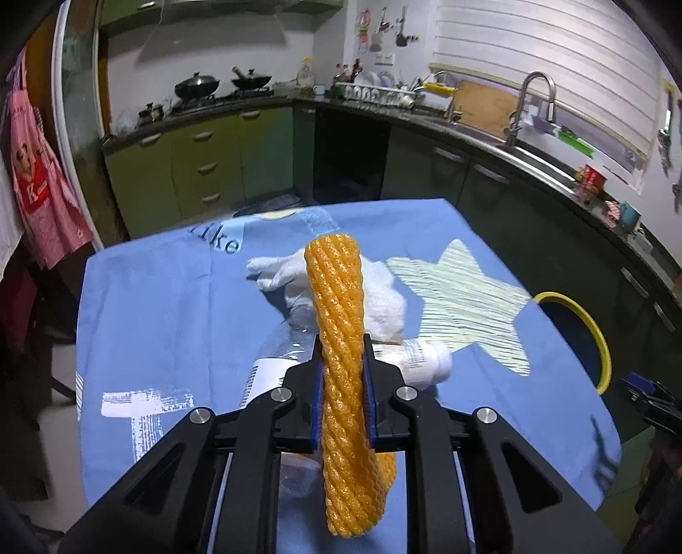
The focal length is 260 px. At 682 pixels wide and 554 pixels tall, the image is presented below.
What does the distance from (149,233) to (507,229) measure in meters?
1.940

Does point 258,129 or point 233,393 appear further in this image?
point 258,129

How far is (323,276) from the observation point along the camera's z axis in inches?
5.30

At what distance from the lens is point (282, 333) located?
215mm

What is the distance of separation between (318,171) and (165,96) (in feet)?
4.311

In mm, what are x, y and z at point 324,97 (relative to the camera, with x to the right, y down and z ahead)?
(-95, -1233, 1459)

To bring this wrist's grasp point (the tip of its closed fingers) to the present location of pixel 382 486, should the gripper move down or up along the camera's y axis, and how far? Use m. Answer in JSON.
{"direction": "down", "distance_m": 0.052}

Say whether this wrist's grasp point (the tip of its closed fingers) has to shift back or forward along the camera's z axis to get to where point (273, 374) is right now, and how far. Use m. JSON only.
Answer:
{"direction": "forward", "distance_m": 0.037}

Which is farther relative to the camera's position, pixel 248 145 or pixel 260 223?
pixel 248 145

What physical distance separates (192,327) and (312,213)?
230 millimetres

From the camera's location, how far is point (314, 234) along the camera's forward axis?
36.6cm

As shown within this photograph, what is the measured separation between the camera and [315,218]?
37.5 cm

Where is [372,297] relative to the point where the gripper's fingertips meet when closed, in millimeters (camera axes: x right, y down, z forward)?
(28, -21, 88)

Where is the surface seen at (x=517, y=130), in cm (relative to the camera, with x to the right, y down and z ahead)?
(82.2, -69.0, 84.8)

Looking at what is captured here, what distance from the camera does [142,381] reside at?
0.193 meters

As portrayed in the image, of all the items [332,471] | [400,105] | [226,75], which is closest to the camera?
[332,471]

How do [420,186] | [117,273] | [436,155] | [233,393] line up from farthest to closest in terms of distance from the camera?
1. [420,186]
2. [436,155]
3. [117,273]
4. [233,393]

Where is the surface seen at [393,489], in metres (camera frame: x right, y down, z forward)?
(0.043, 0.162, 0.153)

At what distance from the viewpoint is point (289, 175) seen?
1814 millimetres

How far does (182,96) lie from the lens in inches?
45.67

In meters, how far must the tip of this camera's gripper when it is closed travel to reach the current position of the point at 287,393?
0.056

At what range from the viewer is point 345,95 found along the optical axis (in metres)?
1.392

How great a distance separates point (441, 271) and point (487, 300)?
7.6cm

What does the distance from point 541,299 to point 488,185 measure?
54.1 centimetres

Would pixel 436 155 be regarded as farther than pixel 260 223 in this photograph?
Yes

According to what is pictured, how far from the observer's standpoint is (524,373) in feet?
0.744

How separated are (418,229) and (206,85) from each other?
171.7 cm
